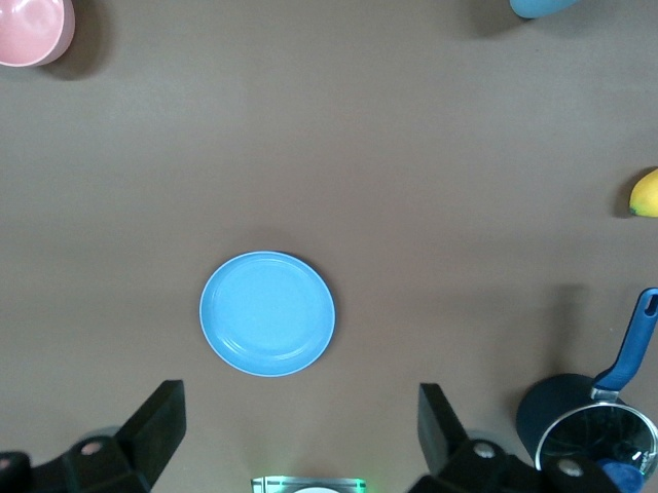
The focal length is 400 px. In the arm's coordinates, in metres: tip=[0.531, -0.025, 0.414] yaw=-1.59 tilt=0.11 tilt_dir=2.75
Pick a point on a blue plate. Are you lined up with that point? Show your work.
Blue plate: pixel (268, 313)
Going straight down, the gripper lands at: (332, 226)
Offset right in the image ~ -0.098 m
Offset up in the image ~ -0.132 m
Image right, in the arm's axes = (cos(yaw), sin(yaw)) = (cos(-1.59), sin(-1.59)) = (-0.019, -1.000)
Image up, in the arm's axes = (-sin(yaw), cos(yaw)) = (1.000, -0.019)
Move = offset right * image right + offset up * image up = -0.098 * (-0.019, -1.000) + (-0.132) * (1.000, -0.019) = (-0.130, 0.101) m
Goal = tip + move = (0.531, -0.025) + (-0.130, 0.101) = (0.401, 0.076) m
Length of the move = sqrt((-0.130)**2 + 0.101**2) = 0.165 m
Lined up (within 0.02 m)? 0.165 >= 0.02, so no
